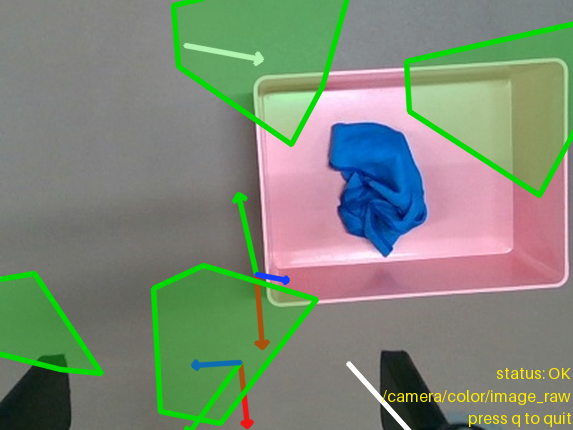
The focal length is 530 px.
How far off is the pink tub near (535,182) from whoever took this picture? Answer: Estimated at 0.582 m.
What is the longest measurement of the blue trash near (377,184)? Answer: It's 0.150 m long.
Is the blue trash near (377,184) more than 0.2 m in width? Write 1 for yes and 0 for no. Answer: 0
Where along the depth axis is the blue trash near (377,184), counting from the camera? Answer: Looks like 0.581 m.
